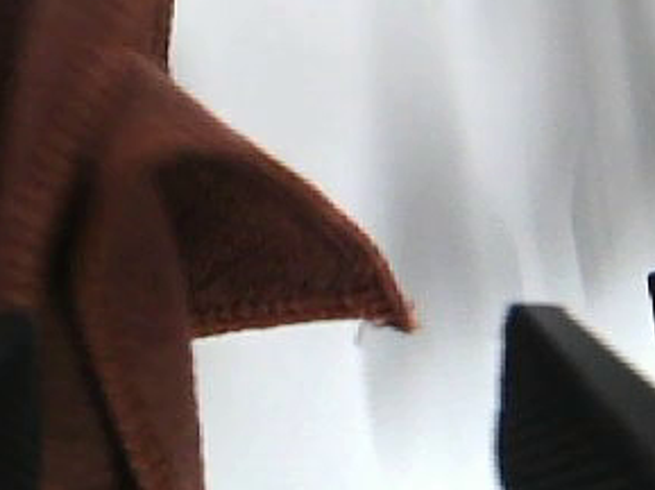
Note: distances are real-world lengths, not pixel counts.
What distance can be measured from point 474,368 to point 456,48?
7.9cm

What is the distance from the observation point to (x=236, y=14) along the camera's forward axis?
225 millimetres

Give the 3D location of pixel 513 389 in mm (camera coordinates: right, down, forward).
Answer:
(19, 15, 120)

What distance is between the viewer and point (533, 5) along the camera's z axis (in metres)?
0.300

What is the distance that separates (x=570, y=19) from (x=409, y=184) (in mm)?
85

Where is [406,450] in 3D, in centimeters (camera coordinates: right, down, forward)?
(1.8, 4.6, 26.6)

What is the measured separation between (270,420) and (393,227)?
0.054 metres

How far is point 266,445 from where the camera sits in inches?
9.20

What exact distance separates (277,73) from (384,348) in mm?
68

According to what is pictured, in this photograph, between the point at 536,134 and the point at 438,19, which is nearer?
the point at 438,19

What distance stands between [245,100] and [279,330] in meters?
0.048

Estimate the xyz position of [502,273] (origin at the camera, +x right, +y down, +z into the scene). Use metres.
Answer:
(0.044, 0.007, 0.292)

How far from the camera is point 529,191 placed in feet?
0.985

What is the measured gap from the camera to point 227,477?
0.227 m

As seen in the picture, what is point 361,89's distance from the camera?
9.94 inches

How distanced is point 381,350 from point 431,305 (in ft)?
0.066

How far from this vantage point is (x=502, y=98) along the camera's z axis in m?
0.291

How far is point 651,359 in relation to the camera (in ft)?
1.137

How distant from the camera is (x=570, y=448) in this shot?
0.342ft

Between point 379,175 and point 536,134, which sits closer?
point 379,175
